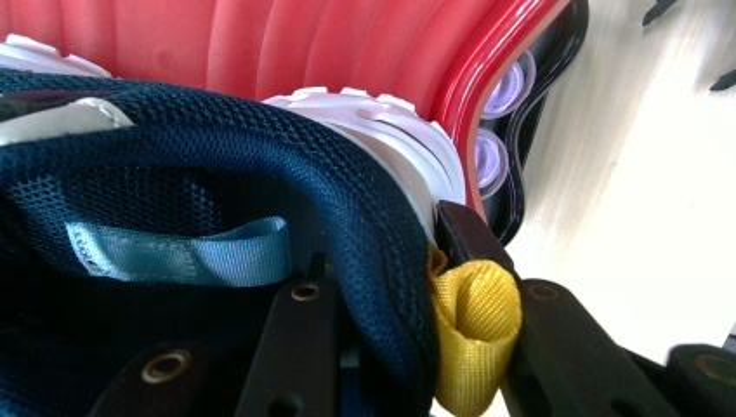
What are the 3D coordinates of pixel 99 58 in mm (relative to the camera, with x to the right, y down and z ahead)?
(-105, -59, 147)

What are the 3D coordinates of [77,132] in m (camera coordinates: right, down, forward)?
(-0.055, -0.014, 0.070)

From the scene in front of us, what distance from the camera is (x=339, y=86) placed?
154 mm

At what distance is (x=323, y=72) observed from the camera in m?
0.153

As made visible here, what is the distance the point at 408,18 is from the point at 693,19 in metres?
0.365

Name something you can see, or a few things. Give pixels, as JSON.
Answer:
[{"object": "unbranded navy shoe", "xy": [217, 174]}]

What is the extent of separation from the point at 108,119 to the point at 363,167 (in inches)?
1.98

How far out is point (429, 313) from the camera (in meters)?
0.073

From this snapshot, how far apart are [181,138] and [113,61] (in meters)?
0.108

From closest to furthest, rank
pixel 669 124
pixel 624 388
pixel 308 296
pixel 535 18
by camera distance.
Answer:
pixel 624 388 < pixel 308 296 < pixel 535 18 < pixel 669 124

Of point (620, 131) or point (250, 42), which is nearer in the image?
point (250, 42)

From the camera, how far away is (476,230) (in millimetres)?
91

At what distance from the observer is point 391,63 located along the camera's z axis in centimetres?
15.1

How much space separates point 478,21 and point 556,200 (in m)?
0.335

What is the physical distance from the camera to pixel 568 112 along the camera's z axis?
405 millimetres

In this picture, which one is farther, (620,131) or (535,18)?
(620,131)

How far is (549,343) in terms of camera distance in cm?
6.0

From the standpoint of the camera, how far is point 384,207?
7.7 centimetres
